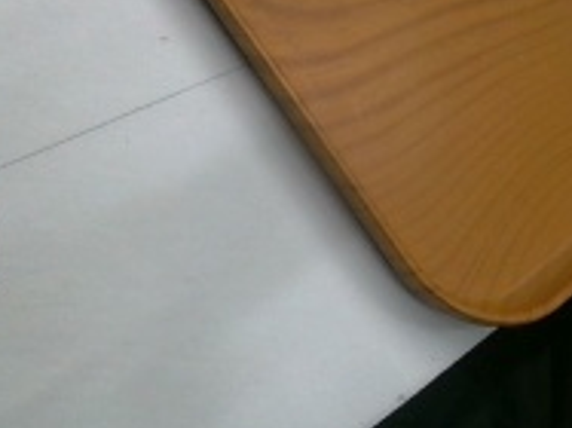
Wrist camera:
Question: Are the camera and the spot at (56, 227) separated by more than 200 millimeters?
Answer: nope

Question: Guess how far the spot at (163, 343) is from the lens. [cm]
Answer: roughly 16.3 centimeters

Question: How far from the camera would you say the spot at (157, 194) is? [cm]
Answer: roughly 17.7 centimeters

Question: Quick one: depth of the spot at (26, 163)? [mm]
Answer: roughly 168 millimeters

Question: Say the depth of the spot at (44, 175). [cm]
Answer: roughly 16.9 centimeters

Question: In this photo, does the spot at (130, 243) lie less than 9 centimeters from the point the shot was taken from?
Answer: nope

